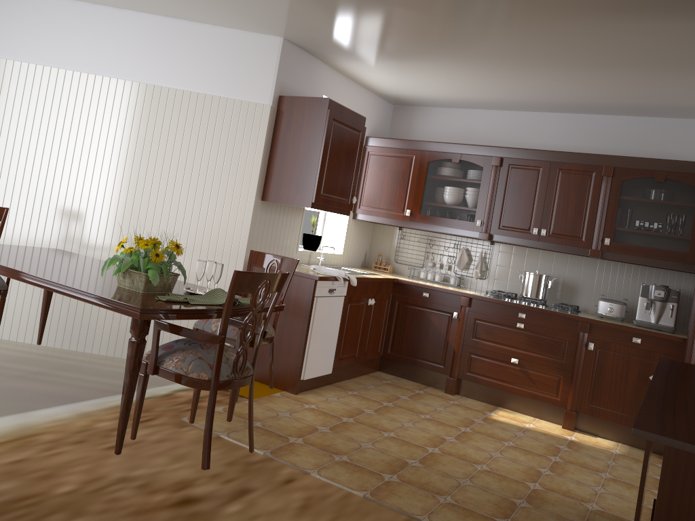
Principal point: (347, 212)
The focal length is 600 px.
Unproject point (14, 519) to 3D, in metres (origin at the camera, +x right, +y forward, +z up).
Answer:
(-1.13, 2.04, -1.05)

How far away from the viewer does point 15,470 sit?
238 centimetres

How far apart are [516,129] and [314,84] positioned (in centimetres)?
187

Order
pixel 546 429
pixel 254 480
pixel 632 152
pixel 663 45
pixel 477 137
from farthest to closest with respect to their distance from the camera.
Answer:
pixel 477 137, pixel 632 152, pixel 546 429, pixel 663 45, pixel 254 480

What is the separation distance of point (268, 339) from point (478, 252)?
2698mm

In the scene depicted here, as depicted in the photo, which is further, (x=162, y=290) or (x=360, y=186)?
(x=360, y=186)

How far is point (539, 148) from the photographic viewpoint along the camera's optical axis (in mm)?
5211

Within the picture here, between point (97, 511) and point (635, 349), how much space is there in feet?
11.6

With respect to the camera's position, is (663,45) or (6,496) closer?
(6,496)

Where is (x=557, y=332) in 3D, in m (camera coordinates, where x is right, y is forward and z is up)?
(1.55, 4.43, -0.88)

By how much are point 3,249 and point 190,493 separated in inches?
63.5

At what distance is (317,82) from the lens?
4.78 m

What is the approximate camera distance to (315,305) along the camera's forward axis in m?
4.08

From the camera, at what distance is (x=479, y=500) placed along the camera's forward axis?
9.25ft

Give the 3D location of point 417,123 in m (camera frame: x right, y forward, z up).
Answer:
(0.68, 5.81, 0.86)

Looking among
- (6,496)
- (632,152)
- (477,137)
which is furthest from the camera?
(477,137)

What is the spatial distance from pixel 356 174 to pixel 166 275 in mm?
2314

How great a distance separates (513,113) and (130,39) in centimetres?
324

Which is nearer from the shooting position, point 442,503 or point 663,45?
point 442,503

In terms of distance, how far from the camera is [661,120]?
4.77 meters

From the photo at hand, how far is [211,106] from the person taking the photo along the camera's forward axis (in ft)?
14.1

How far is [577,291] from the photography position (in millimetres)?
4933

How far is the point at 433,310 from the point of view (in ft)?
16.2
